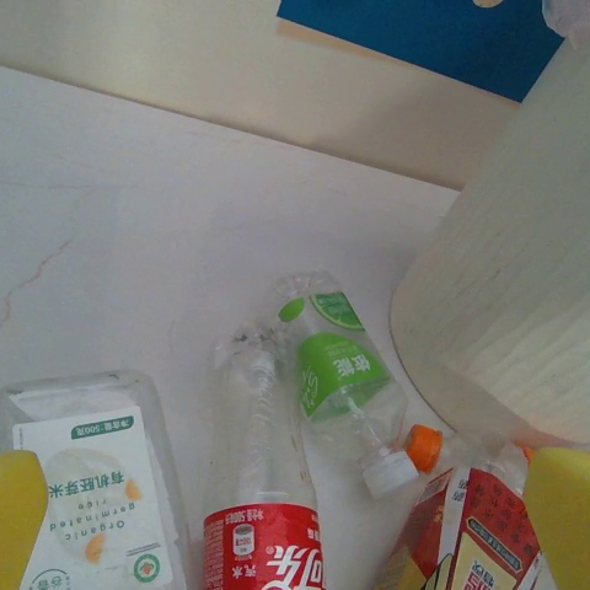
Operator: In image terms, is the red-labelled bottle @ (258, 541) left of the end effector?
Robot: Yes
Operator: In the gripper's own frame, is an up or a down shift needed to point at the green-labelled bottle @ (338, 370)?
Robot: down
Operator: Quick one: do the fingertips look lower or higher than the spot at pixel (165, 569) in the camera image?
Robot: Higher
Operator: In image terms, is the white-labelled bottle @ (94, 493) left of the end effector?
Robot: Yes
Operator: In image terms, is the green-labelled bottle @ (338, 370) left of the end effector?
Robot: No
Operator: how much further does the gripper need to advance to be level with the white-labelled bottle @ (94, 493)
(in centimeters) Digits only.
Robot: 9.1
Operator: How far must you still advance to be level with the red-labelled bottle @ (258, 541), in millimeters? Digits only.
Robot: 88
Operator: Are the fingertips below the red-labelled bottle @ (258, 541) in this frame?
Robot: No
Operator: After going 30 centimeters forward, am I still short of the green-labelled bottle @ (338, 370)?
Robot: No
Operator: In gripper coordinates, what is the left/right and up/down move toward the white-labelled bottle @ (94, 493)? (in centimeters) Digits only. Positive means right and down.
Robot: -8.7, 10.8
